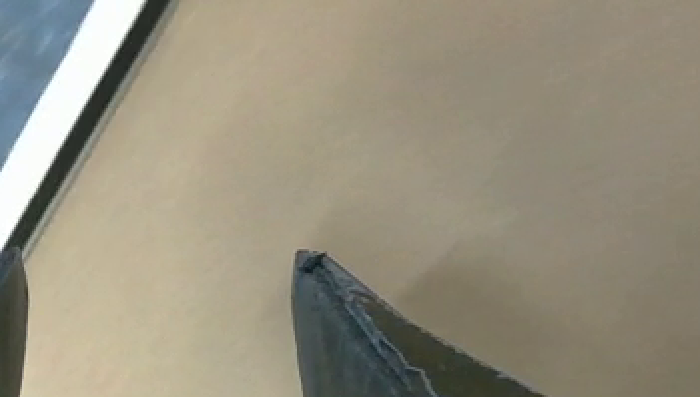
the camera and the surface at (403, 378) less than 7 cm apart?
no

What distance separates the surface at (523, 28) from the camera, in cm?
17.4 cm

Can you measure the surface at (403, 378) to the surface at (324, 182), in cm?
9.8 cm

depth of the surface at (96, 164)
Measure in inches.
8.6 in

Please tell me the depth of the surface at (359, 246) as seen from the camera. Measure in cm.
18.4 cm

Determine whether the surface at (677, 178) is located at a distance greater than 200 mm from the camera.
no

